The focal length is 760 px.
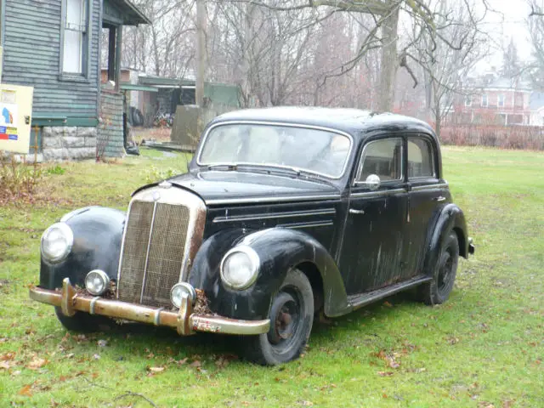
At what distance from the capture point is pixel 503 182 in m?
21.3

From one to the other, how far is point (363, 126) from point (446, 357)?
6.84ft

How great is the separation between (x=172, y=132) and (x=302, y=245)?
872 inches

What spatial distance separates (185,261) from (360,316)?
2496 mm

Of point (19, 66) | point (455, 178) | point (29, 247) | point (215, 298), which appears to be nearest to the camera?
point (215, 298)

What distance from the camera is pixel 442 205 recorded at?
313 inches

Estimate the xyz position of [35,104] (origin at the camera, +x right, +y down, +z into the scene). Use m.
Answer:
(-5.32, -2.24, 17.06)

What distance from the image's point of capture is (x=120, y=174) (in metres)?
16.2

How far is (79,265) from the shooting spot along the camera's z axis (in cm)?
559

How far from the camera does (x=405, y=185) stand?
718 cm

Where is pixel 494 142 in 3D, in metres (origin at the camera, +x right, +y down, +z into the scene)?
(12.55, -3.48, 42.88)

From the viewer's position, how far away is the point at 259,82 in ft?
66.7

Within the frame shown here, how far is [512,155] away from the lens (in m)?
36.2

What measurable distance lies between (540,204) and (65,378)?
14.6 m

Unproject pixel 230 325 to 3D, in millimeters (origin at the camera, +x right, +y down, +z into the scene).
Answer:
(-268, 793, 4938)

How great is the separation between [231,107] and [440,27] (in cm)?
1446

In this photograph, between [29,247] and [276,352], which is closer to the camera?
[276,352]

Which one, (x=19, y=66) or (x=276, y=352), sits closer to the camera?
(x=276, y=352)

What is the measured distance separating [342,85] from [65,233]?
33.3 meters

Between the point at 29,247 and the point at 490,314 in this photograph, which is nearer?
the point at 490,314

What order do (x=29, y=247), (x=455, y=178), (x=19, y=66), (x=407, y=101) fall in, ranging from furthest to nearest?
(x=407, y=101) → (x=455, y=178) → (x=19, y=66) → (x=29, y=247)

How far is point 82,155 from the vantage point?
18484 millimetres

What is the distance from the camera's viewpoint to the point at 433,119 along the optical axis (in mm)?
65562
